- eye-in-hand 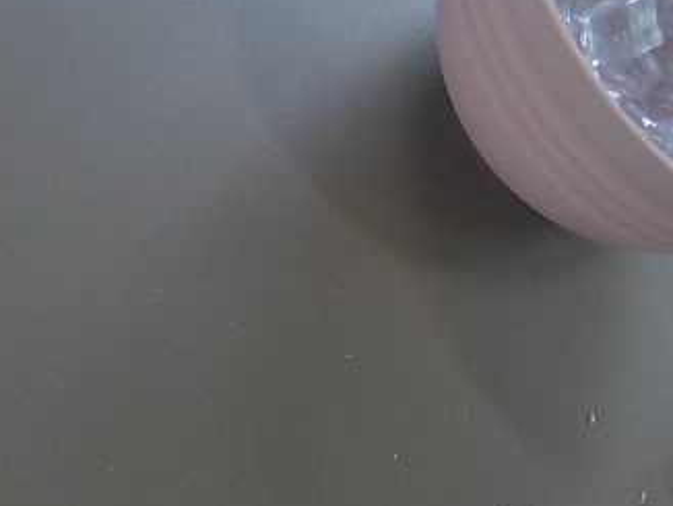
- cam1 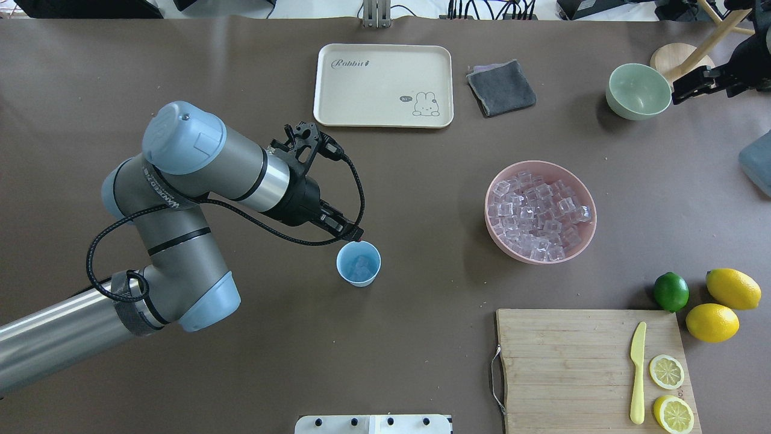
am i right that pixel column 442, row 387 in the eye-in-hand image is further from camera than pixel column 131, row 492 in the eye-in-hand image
Yes.

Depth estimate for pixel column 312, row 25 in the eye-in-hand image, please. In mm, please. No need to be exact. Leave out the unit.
400

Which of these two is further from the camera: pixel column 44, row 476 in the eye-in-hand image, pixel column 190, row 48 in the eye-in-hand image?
pixel column 190, row 48 in the eye-in-hand image

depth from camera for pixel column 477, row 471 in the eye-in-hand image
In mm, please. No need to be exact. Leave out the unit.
363

